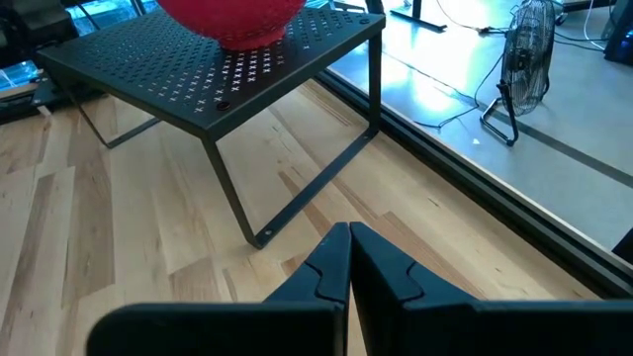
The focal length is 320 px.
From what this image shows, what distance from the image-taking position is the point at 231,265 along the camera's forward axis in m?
0.282

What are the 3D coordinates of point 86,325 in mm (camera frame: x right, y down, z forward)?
(-190, 119, 255)

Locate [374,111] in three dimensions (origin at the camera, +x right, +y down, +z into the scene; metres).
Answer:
(0.062, -0.080, 0.385)

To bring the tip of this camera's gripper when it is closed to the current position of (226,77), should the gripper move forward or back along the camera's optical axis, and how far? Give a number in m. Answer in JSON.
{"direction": "forward", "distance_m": 0.137}

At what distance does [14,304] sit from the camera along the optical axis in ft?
0.911

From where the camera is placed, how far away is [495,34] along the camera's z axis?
2620 mm

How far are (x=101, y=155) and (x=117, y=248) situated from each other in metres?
0.190

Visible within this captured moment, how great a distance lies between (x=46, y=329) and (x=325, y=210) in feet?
0.823

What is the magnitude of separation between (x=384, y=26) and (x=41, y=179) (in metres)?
0.462

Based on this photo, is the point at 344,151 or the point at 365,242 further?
the point at 344,151

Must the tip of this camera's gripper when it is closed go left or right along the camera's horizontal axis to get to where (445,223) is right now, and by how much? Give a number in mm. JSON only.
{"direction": "right", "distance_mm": 100}

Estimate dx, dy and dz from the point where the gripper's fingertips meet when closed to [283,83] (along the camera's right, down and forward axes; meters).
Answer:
(-0.039, -0.087, 0.124)

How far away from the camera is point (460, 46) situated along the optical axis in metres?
2.517

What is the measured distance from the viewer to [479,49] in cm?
244.7

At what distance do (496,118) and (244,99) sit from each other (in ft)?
6.204

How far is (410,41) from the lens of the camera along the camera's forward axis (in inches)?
107.39

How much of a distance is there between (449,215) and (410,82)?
2081 mm

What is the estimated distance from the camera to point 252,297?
0.257 meters

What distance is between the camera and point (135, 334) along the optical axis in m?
0.035

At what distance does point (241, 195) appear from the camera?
0.346 metres

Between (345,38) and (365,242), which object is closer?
(365,242)

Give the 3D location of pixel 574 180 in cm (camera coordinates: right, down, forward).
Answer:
(110.4, 1.1, 139.5)

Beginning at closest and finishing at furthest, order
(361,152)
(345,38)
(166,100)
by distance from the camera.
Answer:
(166,100) → (345,38) → (361,152)

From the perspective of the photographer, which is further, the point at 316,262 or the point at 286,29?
the point at 286,29

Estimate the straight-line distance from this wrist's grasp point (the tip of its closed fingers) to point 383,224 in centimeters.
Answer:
19.3

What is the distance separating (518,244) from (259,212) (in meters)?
0.236

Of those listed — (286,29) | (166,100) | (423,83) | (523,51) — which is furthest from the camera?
(423,83)
